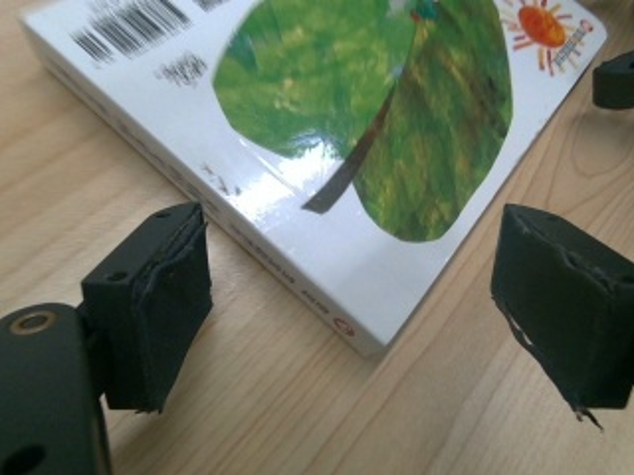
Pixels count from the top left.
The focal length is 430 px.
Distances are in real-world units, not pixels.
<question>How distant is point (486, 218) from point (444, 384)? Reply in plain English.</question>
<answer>It comes to 0.058 m.</answer>
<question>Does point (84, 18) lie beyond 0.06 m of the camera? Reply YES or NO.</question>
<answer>YES</answer>
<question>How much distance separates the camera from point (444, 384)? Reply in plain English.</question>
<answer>Point (444, 384) sits about 0.119 m away.</answer>
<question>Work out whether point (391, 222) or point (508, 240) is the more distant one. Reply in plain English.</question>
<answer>It's point (391, 222).</answer>
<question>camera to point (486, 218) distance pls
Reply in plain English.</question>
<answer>That's 0.144 m.</answer>
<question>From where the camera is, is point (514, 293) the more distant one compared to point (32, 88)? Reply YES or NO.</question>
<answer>NO</answer>
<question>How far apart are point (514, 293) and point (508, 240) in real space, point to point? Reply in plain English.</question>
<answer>Around 0.012 m, point to point.</answer>
